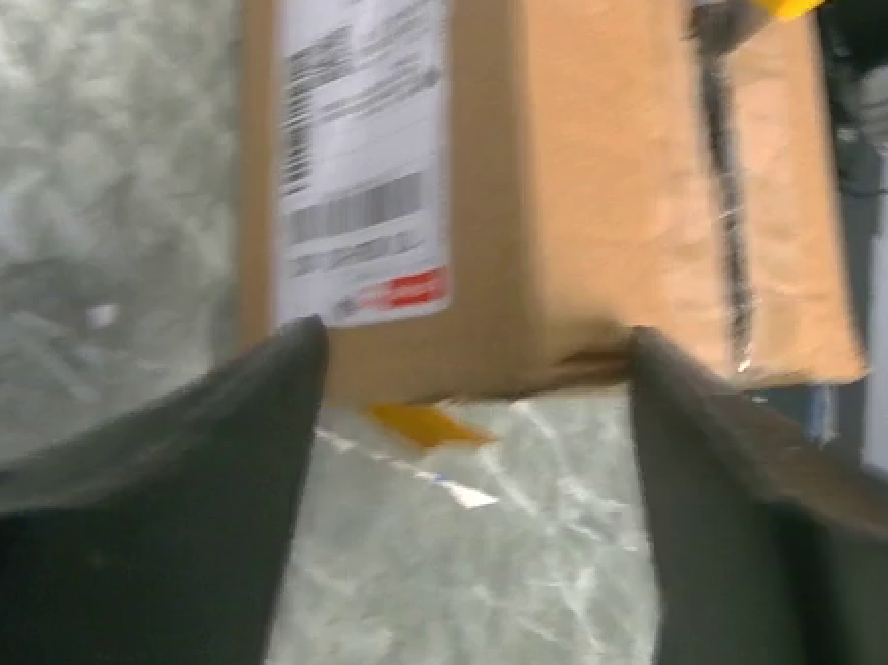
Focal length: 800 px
Question: If the camera pans right, will the cardboard at 582,204 drift toward the middle of the frame?
[1] no
[2] yes
Answer: [2] yes

Question: If the camera swivels sideways, in which direction, right or left, does the cardboard at 582,204 get centred before it is lost?
[1] right
[2] left
Answer: [1] right

